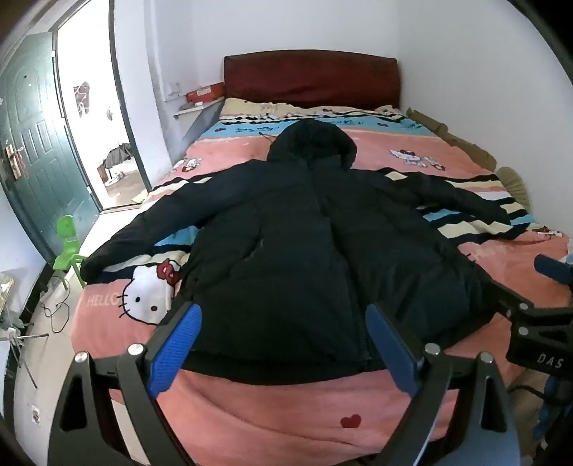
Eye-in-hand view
Out of the surface at [463, 154] and the surface at [145, 201], the one further from the camera is the surface at [463, 154].
Between the surface at [443, 270] and the surface at [463, 154], the distance is 102.4 cm.
Looking through the camera, the surface at [173, 187] is about 67.0 cm away.
The surface at [124, 337] and the surface at [173, 187] sit about 52.8 cm from each other.
From where the picture was taken, the surface at [124, 337] is about 28.8 cm away.
The surface at [314, 303] appears at a camera distance of 25.8 cm.
Between the surface at [367, 95] and the surface at [443, 270], the lens is nearest to the surface at [443, 270].
distance from the surface at [314, 303] to the surface at [145, 201] is roughly 68.8 cm
